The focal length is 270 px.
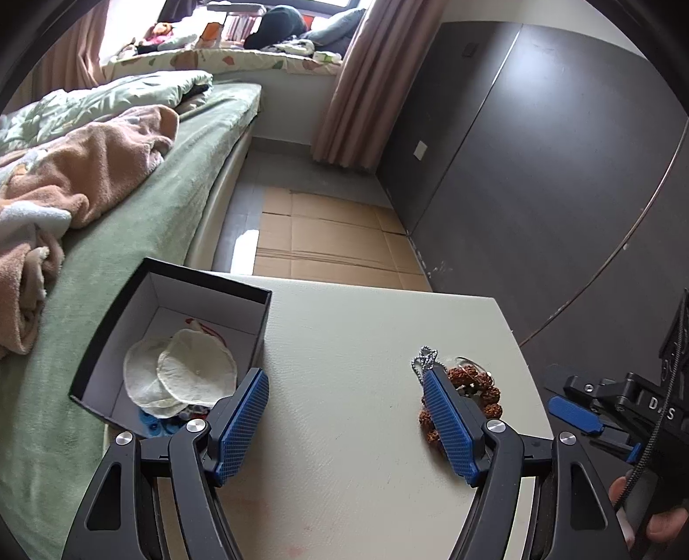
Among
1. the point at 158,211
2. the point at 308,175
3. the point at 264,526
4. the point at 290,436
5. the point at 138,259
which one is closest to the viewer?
the point at 264,526

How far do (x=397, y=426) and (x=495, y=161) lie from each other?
889mm

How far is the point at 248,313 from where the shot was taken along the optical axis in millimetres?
186

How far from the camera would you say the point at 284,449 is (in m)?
0.154

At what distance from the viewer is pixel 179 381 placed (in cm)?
13.5

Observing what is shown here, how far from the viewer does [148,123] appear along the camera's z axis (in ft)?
1.107

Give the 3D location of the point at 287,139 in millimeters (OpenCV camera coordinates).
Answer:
(-343, -863, 1469)

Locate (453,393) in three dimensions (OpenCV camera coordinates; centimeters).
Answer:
(4.2, 4.2, 9.0)

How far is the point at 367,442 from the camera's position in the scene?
0.174 metres

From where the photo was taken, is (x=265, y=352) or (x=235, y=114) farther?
(x=235, y=114)

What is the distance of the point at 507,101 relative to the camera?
0.652m

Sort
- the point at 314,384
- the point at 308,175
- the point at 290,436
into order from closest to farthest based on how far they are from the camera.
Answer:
the point at 290,436
the point at 314,384
the point at 308,175

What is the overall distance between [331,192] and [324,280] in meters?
0.638

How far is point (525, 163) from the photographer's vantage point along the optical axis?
621 mm

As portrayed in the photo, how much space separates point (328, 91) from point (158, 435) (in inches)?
64.67

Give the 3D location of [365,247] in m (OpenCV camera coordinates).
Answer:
(0.086, -0.132, 1.092)

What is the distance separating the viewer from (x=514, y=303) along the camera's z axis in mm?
651

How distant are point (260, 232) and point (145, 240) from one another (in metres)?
0.748

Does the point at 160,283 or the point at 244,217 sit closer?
the point at 160,283

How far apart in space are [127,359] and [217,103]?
2.905 ft

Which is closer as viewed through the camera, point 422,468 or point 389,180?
point 422,468

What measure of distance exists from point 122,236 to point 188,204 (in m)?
0.142

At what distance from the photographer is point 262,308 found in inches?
7.10
